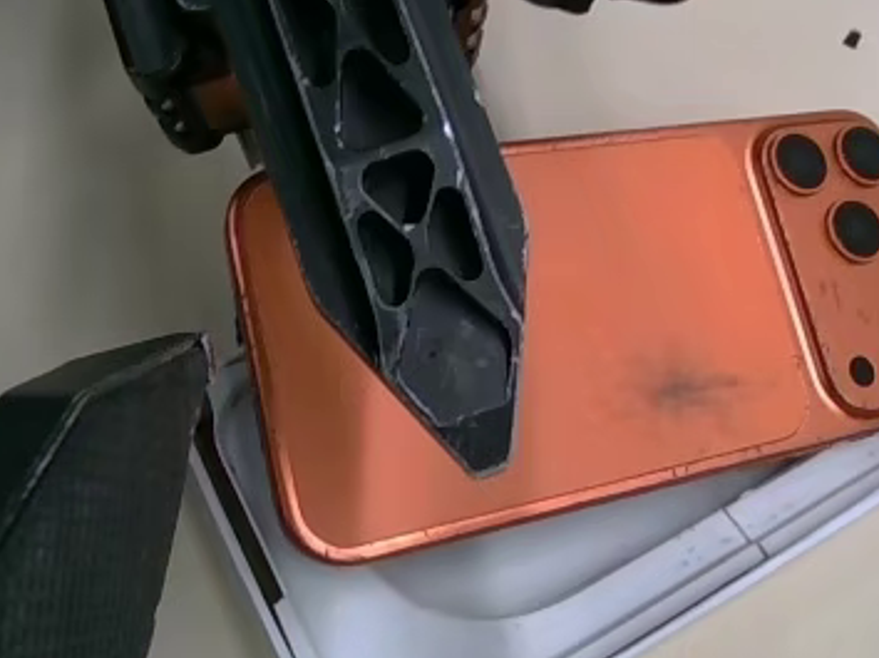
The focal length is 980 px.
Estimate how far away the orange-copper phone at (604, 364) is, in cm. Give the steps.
True size ≈ 7.1 cm
Opposite edges: (561, 139), (629, 492)
Apparent size = sqrt((629 - 561)^2 + (492 - 139)^2) = 359 px
Distance = focal length * true size / apparent size = 980 * 7.1 / 359 = 19.4 cm
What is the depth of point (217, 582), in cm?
20.0
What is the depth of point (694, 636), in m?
0.202
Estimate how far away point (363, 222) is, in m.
0.117
